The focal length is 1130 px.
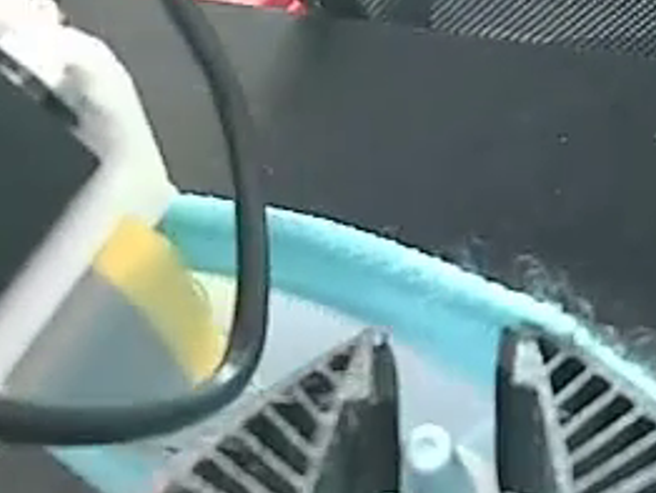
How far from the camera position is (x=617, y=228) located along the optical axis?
0.398m

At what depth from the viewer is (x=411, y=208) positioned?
0.443m

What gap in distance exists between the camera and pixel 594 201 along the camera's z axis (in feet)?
1.352

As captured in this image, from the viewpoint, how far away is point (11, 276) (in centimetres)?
15.2

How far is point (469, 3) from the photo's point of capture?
588 mm

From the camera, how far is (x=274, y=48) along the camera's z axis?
56.2 centimetres

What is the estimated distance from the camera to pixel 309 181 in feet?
1.565

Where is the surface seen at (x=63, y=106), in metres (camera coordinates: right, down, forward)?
(-0.033, -0.018, 0.149)

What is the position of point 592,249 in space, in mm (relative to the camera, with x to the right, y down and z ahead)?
(93, 1, 396)

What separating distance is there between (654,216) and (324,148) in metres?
0.154

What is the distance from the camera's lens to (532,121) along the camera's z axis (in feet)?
1.501

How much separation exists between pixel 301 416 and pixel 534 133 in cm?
34.5

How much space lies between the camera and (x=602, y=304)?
0.377m

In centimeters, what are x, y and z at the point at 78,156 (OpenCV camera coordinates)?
(-3.2, -1.2, 15.2)
